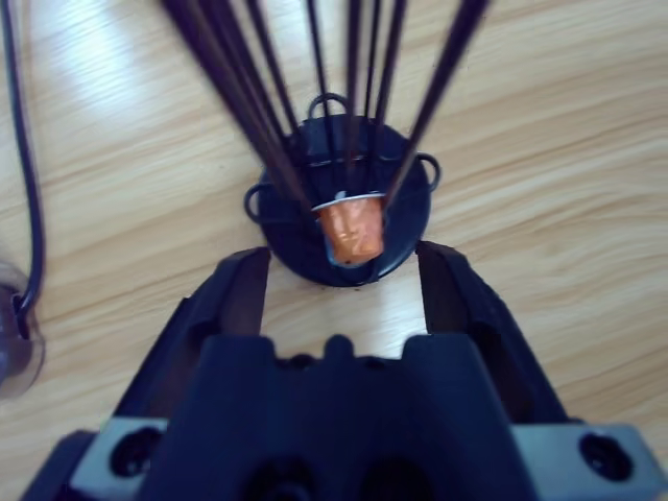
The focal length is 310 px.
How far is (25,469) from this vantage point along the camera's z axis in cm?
19.5

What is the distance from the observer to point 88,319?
202 millimetres

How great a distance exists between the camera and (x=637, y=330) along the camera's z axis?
0.192 m

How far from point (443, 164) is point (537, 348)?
131 mm

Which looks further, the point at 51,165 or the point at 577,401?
the point at 51,165

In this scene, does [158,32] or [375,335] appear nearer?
[375,335]

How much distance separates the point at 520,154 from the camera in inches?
8.01

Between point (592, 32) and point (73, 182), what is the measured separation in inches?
14.81

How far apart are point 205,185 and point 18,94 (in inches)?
6.31

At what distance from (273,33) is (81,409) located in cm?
28.4

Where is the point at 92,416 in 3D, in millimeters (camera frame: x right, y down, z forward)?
(-161, 98, 197)

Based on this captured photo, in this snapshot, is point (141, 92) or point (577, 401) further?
point (141, 92)

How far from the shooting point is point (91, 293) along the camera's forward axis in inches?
8.03

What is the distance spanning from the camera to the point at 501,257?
0.651 feet

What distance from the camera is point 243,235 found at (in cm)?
20.4

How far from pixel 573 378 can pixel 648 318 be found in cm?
6.3

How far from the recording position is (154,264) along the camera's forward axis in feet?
0.671

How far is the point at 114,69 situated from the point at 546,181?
308 mm

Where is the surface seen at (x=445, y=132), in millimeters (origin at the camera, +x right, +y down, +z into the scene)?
(69, -89, 206)

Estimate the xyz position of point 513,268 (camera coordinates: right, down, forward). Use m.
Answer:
(0.109, 0.002, 0.198)

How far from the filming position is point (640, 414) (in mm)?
188
